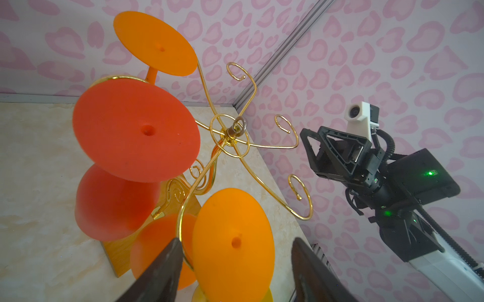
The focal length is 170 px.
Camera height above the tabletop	441 millimeters
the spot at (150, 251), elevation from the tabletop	227 millimeters
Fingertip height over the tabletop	356 millimeters
